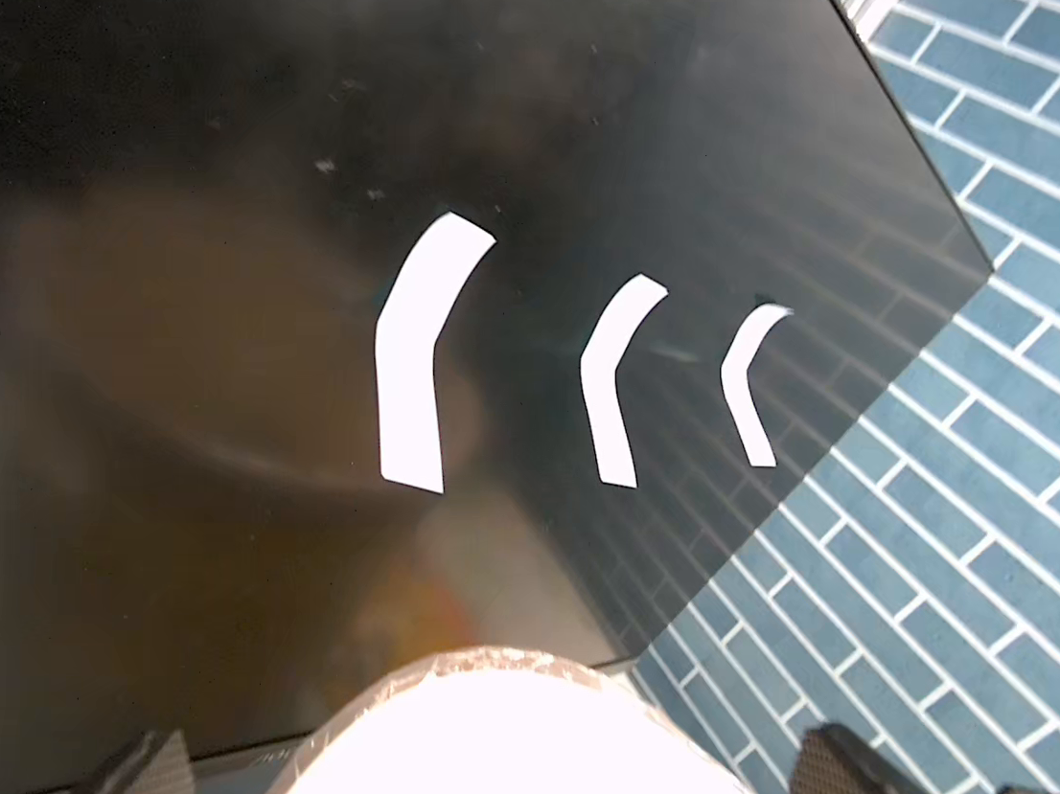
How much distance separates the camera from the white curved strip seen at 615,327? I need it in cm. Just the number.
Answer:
23.3
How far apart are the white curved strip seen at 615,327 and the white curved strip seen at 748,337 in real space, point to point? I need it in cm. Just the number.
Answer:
8.5
